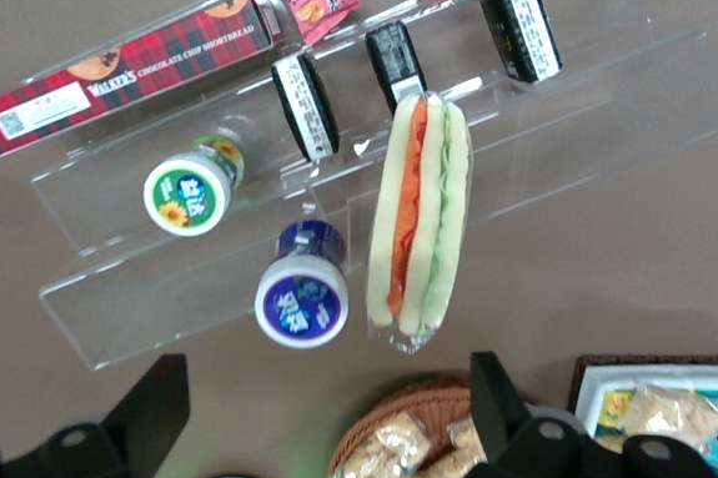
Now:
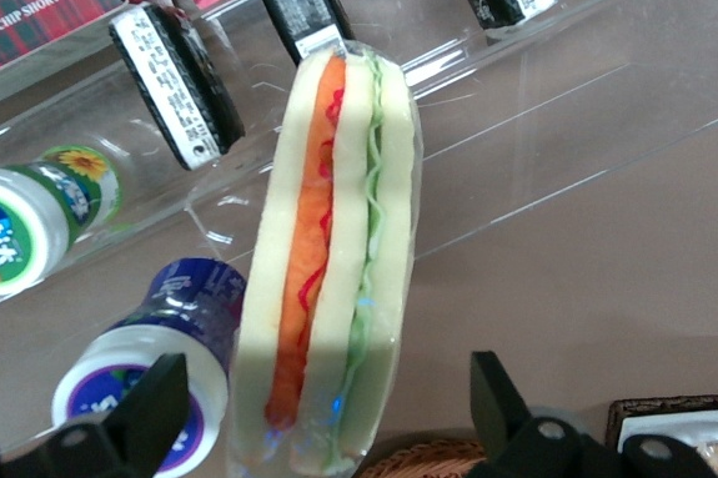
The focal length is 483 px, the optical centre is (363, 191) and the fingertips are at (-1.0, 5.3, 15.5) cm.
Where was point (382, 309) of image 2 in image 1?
[448, 254]
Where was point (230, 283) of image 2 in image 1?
[336, 237]
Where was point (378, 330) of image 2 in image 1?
[446, 265]
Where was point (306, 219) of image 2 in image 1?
[405, 199]
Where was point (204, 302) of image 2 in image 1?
[326, 247]
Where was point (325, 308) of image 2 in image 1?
[416, 249]
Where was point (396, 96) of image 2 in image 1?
[458, 129]
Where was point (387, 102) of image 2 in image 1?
[453, 132]
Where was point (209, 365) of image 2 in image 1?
[341, 279]
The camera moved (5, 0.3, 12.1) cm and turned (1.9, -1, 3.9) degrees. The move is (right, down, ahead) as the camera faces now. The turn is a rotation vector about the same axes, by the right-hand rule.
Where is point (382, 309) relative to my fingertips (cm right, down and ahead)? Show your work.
Match in image 1: (448, 254)
Lens distortion: small
Corrected for the turn = (448, 254) rotated by (-1.9, 1, -3.9) degrees = (462, 264)
Parallax in x = 462 − 382 = 80 px
Pixels from centre = 462 − 363 = 99 px
Depth = (focal length × move right − pixels from centre × move ahead) / parallax = (483 × 5 − 99 × 12.1) / 80 = (2415 − 1197.9) / 80 = 1217.1 / 80 = 15.2 cm
Right of the camera = (x − centre x) × depth / focal length = (382 − 363) × 15.2 / 483 = 0.6 cm
Down from the camera = (y − centre y) × depth / focal length = (309 − 191) × 15.2 / 483 = 3.7 cm
Offset = (right, down, depth) − fingertips = (0.6, 3.7, 15.2) − (-1.0, 5.3, 15.5) = (1.6, -1.6, -0.3) cm
Is that point where the fingertips would close? maybe
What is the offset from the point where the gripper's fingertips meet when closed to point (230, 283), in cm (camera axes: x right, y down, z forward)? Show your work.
Match in image 1: (336, 237)
Lens distortion: small
Corrected for the turn = (336, 237) rotated by (-1.9, 1, -3.9) degrees = (348, 255)
Parallax in x = 348 − 230 = 118 px
Pixels from centre = 348 − 363 = -15 px
Depth = (focal length × move right − pixels from centre × move ahead) / parallax = (483 × 5 − (-15) × 12.1) / 118 = (2415 − (-181.5)) / 118 = 2596.5 / 118 = 22.0 cm
Right of the camera = (x − centre x) × depth / focal length = (230 − 363) × 22.0 / 483 = -6.1 cm
Down from the camera = (y − centre y) × depth / focal length = (283 − 191) × 22.0 / 483 = 4.2 cm
Offset = (right, down, depth) − fingertips = (-6.1, 4.2, 22.0) − (-1.0, 5.3, 15.5) = (-5.1, -1.1, 6.5) cm
Is that point where the fingertips would close? no
